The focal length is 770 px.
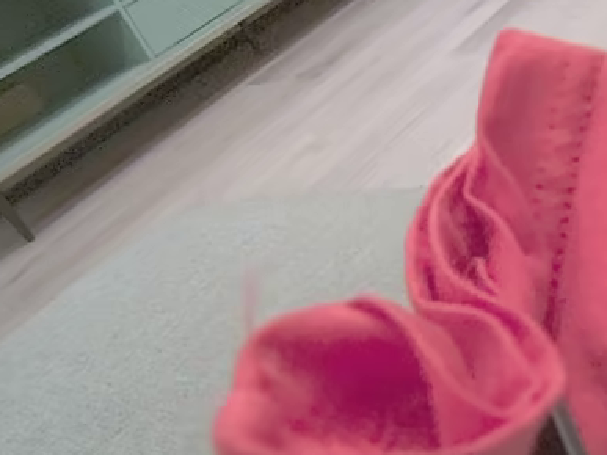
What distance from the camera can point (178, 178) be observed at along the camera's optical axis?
1879 millimetres

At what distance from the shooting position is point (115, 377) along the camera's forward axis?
373 millimetres

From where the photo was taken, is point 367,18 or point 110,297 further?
point 367,18

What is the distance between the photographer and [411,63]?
5.944 feet

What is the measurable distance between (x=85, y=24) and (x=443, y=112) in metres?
0.965

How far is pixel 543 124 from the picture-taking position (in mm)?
119

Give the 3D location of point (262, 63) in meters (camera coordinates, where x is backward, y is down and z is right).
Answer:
(-2.421, -0.472, -0.105)

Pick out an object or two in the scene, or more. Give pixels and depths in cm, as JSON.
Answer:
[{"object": "low cabinet", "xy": [101, 18], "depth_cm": 204.0}]

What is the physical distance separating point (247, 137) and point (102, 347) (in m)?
1.520

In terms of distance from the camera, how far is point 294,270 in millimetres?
382

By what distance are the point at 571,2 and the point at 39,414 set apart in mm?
1599

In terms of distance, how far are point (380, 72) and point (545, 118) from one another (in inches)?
69.96

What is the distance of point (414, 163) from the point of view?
134.4cm

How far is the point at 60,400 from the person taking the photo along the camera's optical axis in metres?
0.382

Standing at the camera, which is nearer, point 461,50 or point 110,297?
point 110,297

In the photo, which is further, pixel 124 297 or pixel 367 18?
pixel 367 18

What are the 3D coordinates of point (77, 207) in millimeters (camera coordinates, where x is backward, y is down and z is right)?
(-2051, -38, -529)

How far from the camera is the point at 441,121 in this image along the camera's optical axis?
1451mm
